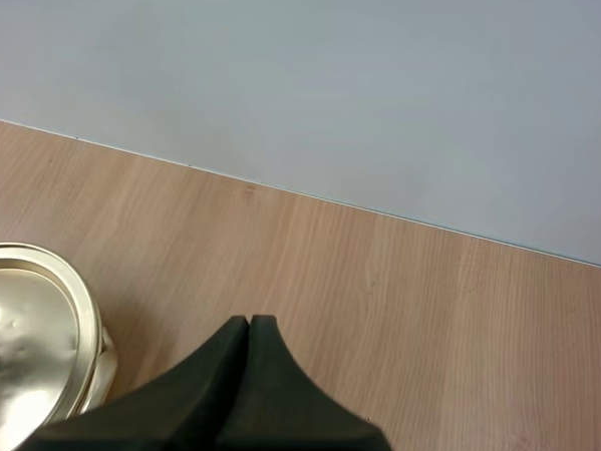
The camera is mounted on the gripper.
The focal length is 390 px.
Assess if the spot at (x=440, y=310) is at a larger distance from the camera than the spot at (x=130, y=161). Return a boolean.
False
Could you estimate how far the spot at (x=141, y=230) is from the camera?
37.8 cm.
Compute the depth of the spot at (x=384, y=301) in camera coordinates.
34.0 cm.
Would the spot at (x=566, y=218) be more than 60 cm from the camera in this shot? Return a boolean.
False
Compared with the spot at (x=580, y=287), is the spot at (x=73, y=152) closer to the camera? Return a boolean.
False
How far would I have to move to get from the spot at (x=73, y=152) to the spot at (x=384, y=301) in a straight line?
36.5 cm.
How far off is the spot at (x=130, y=161) from the spot at (x=141, y=230)?
8.7 cm.
